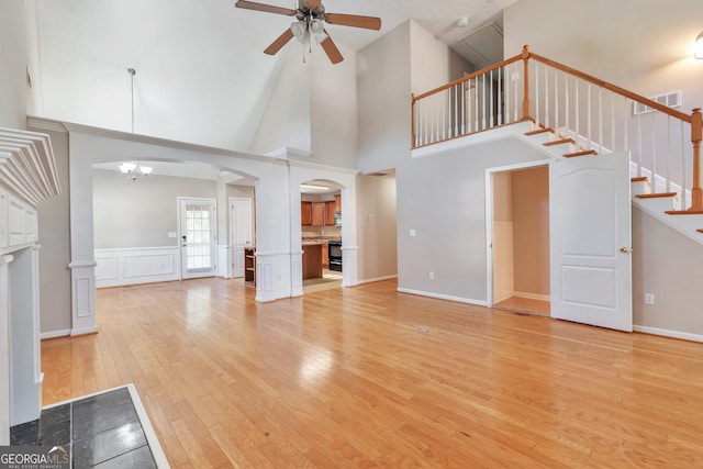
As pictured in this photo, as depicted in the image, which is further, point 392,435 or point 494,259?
point 494,259

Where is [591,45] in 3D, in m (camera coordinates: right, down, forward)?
(3.50, -2.75, 4.42)

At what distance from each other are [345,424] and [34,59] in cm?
543

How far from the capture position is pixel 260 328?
3.77m

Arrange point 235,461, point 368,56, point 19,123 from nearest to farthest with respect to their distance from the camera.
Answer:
point 235,461 → point 19,123 → point 368,56

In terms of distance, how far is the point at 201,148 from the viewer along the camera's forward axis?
4.45 m

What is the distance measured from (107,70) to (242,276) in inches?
199

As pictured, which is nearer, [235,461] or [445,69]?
[235,461]

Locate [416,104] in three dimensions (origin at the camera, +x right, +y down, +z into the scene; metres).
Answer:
(1.21, -2.40, 5.62)

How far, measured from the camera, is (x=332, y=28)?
19.2ft

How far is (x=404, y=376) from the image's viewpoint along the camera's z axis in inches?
97.8

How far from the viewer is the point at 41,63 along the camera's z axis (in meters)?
4.43

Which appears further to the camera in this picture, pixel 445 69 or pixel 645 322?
pixel 445 69

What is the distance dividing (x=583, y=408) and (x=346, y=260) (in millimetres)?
4776

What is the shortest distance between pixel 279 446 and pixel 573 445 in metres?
1.62

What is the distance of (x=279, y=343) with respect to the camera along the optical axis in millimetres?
3279

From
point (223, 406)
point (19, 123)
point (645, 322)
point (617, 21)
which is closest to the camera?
point (223, 406)

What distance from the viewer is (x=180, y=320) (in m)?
4.19

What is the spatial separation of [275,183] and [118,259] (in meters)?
4.41

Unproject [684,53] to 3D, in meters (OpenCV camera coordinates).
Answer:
(4.12, -2.24, 3.74)

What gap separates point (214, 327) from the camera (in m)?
3.83

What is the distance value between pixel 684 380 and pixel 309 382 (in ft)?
9.52

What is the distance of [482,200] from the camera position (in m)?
4.70
